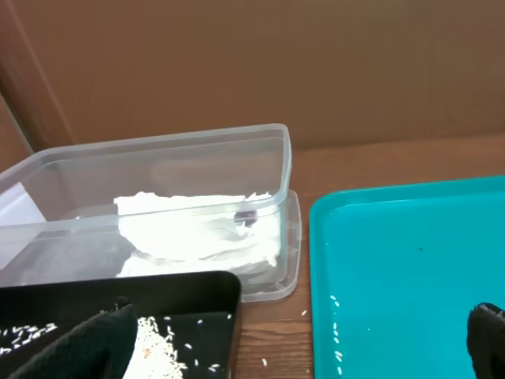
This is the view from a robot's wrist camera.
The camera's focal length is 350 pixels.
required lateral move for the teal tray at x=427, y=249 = right
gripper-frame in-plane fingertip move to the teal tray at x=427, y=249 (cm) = right 12.7 / down 13.7
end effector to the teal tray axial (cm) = 22.6
